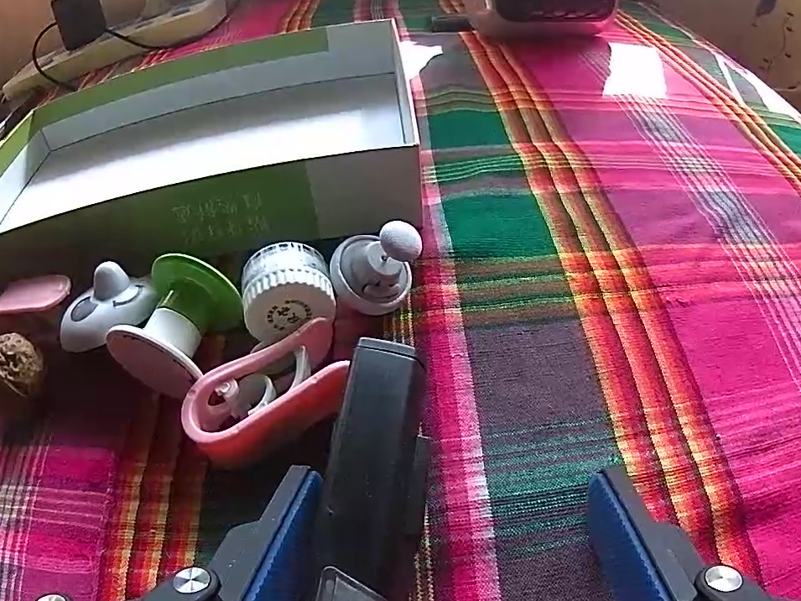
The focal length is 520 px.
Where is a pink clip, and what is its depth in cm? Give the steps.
Position in the image: (242, 394)
Endpoints: (246, 355), (289, 439)
Span in pixels = √((289 − 246)² + (439 − 355)²) = 94 px
Actual span ≈ 2.5 cm
Depth = focal length × actual span / span in pixels = 520 × 2.5 / 94 = 13.8 cm
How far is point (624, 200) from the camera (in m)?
0.196
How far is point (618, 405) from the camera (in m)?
0.139
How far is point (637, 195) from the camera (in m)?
0.198
